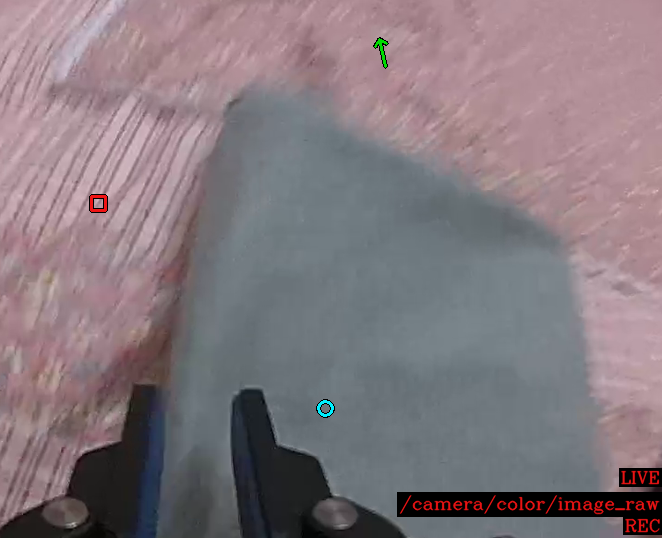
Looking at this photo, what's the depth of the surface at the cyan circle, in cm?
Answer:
About 17 centimeters.
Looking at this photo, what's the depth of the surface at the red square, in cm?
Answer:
About 22 centimeters.
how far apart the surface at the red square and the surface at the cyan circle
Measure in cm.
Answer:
About 13 centimeters.
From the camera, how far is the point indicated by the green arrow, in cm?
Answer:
About 38 centimeters.
